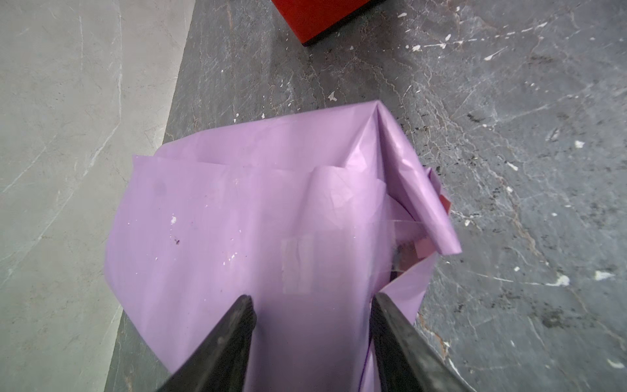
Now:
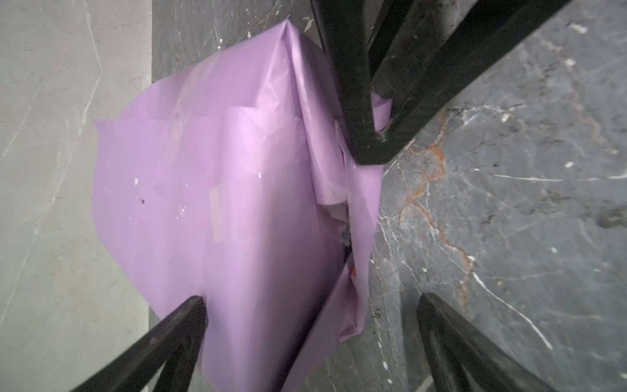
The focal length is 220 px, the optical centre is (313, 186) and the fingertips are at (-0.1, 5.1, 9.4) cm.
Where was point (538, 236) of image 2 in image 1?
[499, 329]
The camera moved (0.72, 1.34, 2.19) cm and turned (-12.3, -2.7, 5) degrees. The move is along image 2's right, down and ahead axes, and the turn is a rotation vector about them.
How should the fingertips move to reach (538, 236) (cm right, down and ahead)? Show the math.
In image 1: (499, 329)
Lens distortion: small
Corrected for the turn = (499, 329) rotated by (12.3, 2.7, -5) degrees = (507, 258)
Disparity in x = 507 - 538 = -31 px
Pixels from centre = 507 - 313 = 194 px
Depth = (focal length * move right - pixels from centre * move ahead) / disparity = (220 * 0.72 - 194 * 2.19) / (-31) = (158.4 - 424.86) / (-31) = -266.46 / (-31) = 8.6 cm
Right of the camera = (x - centre x) * depth / focal length = (538 - 313) * 8.6 / 220 = 8.8 cm
Down from the camera = (y - centre y) * depth / focal length = (236 - 186) * 8.6 / 220 = 2.0 cm
From the fingertips = (right, down, depth) - fingertips = (8.8, 2.0, 8.6) - (-0.1, 5.1, 9.4) = (8.9, -3.1, -0.8) cm
Would the fingertips close on that exact spot? no
